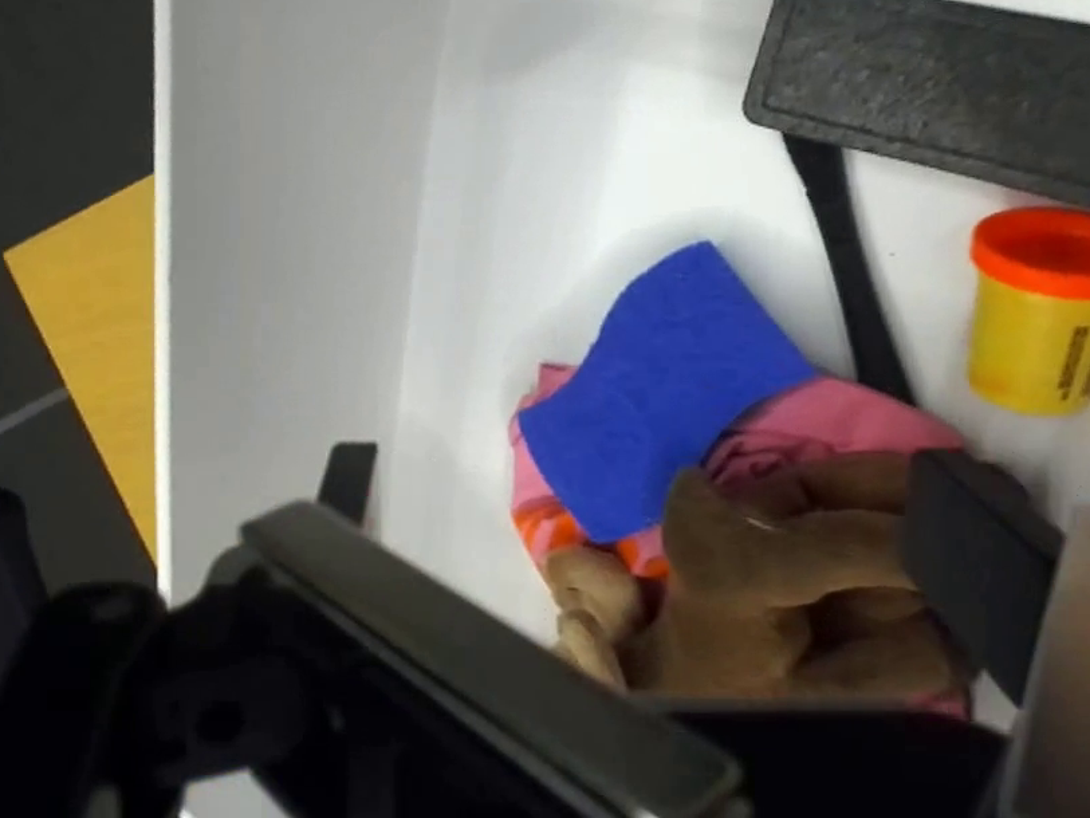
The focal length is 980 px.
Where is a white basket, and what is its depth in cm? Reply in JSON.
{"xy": [457, 136], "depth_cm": 42.8}
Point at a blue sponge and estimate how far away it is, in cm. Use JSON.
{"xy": [689, 360], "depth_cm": 37.9}
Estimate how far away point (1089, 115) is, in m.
0.29
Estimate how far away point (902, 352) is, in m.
0.37
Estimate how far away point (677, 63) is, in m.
0.37
